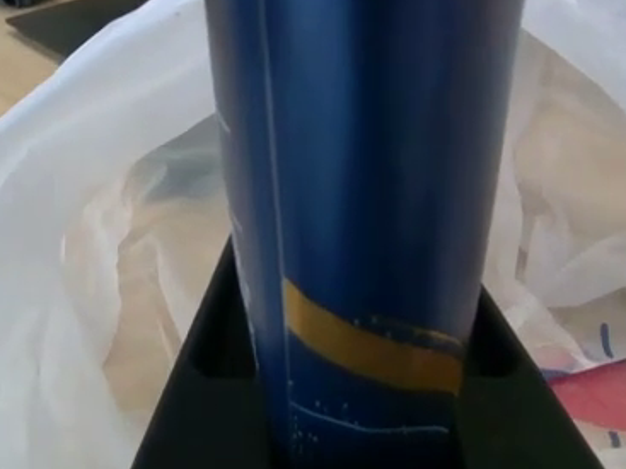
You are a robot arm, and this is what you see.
What's the depth to point column 38, row 52 in centimeters?
44.2 centimetres.
Distance of point column 98, row 62 relative to point column 582, row 167 in centimeters?
20.6 centimetres.
Along the optical axis, what's the offset from point column 98, row 62 to point column 582, row 167 in centimeters?
10.1 centimetres.
How far is point column 38, row 52 away from point column 104, row 0 in centimeters?
9.5 centimetres.
If I'm looking through this camera, how far away is point column 589, row 186 in centimeters?
24.9 centimetres.
Point column 589, row 186 to point column 55, row 96, how far in centimeters?
21.5 centimetres.
Is point column 104, row 0 farther from the camera than point column 55, row 96, or is it the other way around?
Point column 104, row 0.
Less than 8 centimetres between the lens and point column 79, row 157? Yes or no?
No.
